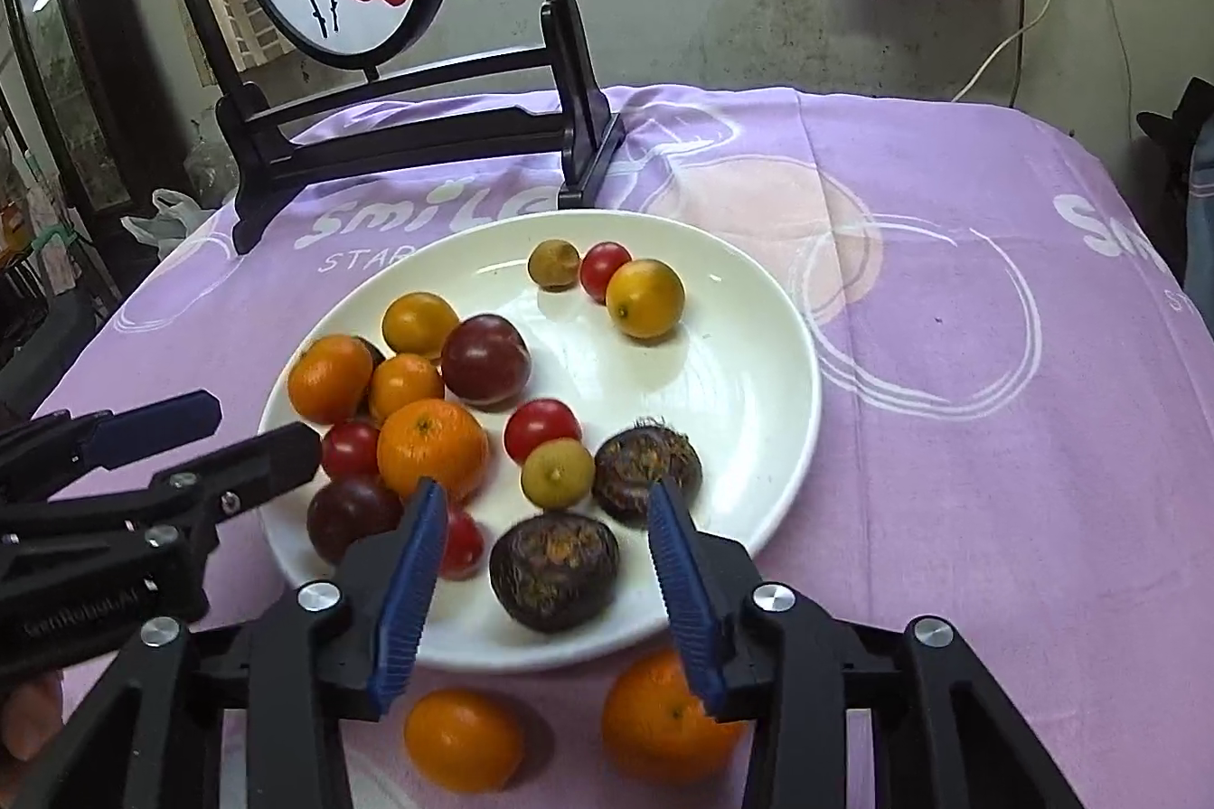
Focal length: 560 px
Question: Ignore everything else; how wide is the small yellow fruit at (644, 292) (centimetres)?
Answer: It measures about 3.7 centimetres.

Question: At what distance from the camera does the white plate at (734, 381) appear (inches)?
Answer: 9.4 inches from the camera.

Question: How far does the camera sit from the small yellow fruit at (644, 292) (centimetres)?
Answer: It's roughly 25.3 centimetres from the lens.

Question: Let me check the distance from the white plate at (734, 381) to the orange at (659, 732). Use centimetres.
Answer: Somewhere around 15.4 centimetres.

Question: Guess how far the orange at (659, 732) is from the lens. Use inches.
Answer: 5.0 inches.

